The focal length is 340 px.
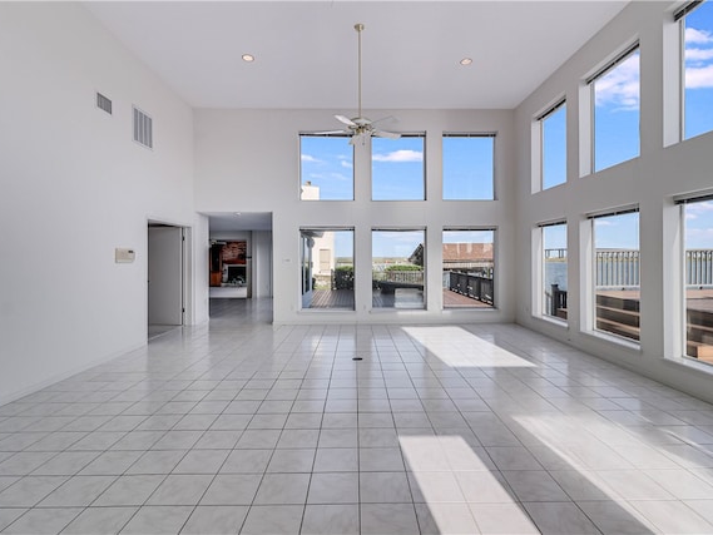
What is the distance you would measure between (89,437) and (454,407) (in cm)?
293

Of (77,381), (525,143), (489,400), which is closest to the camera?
(489,400)

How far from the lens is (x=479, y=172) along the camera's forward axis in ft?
23.5

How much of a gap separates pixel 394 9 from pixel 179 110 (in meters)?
4.45

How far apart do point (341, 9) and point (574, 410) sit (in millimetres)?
5027

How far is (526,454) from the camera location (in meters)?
2.29

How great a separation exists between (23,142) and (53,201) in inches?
24.0

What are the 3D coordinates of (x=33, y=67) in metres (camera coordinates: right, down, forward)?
(-3.25, -2.02, 3.48)

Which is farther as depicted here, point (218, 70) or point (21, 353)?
point (218, 70)

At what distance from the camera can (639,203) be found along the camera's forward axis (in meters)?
3.88

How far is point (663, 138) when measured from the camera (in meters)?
3.54

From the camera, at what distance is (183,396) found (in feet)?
11.1

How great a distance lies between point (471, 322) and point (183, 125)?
6967mm

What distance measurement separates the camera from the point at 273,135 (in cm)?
699

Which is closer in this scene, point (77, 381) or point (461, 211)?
point (77, 381)

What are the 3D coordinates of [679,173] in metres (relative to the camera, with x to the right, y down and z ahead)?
(3.27, -0.95, 3.37)

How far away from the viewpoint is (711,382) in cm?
304

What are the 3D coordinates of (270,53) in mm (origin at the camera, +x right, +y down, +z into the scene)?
(-1271, -3160, 5033)

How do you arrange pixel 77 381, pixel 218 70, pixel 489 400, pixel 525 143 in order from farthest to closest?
pixel 525 143
pixel 218 70
pixel 77 381
pixel 489 400

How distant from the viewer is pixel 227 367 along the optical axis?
14.0ft

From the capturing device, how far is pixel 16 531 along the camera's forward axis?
1.70 m

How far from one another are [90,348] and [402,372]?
3.86 metres

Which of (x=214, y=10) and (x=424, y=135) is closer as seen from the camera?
(x=214, y=10)
